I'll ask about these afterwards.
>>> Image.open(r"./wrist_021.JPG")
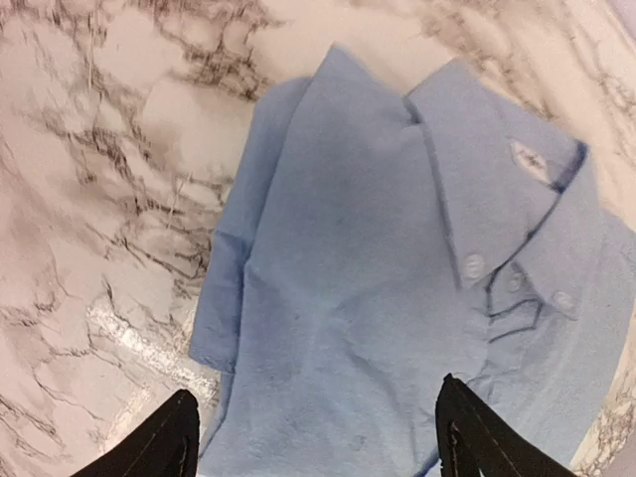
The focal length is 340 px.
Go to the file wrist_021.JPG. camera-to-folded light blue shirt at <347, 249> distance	0.149 m
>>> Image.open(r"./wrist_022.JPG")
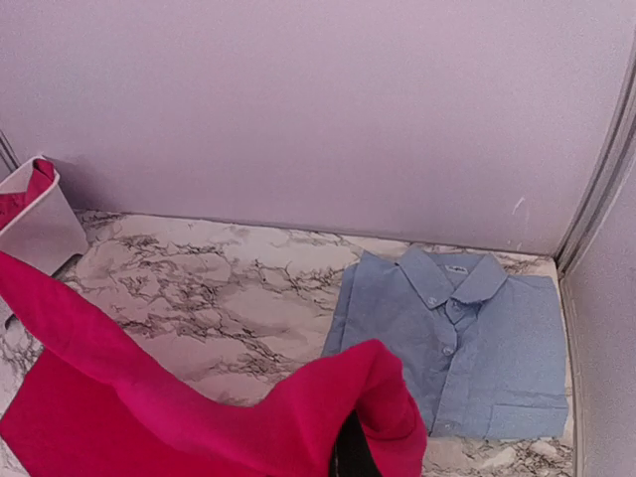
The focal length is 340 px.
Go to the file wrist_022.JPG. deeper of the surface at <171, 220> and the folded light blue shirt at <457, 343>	the surface at <171, 220>
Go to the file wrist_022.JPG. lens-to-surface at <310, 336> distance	0.424 m
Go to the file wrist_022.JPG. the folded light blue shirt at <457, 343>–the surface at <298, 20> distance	0.400 m
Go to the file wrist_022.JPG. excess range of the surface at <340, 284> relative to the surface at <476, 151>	0.067 m
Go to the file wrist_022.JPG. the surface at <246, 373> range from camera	0.398 m
